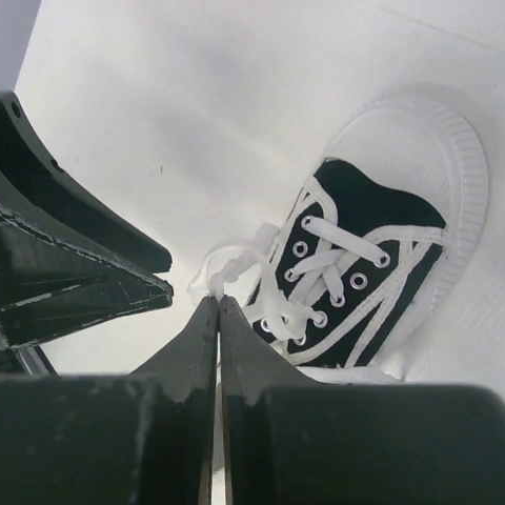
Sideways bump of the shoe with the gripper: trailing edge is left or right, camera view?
left

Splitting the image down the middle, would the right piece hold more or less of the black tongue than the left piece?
more

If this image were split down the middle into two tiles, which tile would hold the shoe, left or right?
right

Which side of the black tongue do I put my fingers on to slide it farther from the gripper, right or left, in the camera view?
left

